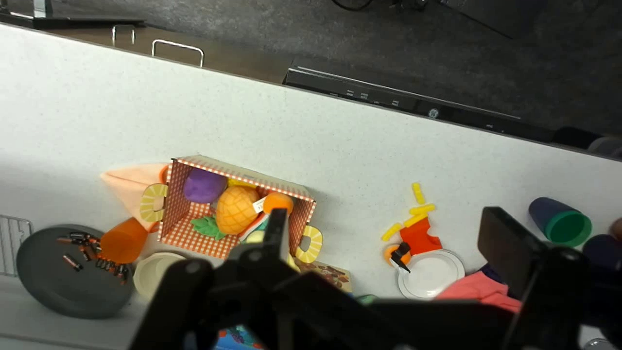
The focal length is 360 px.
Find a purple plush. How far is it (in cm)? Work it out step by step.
Location: (206, 183)
Opposite edges: (185, 182), (221, 192)
Size in pixels = sqrt((221 - 185)^2 + (192 - 182)^2) = 37 px
Physical size: about 7.1 cm
Depth = focal length * physical size / size in pixels = 360 * 7.1 / 37 = 69.1 cm
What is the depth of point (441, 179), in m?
0.742
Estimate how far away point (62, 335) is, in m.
0.793
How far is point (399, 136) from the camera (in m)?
0.707
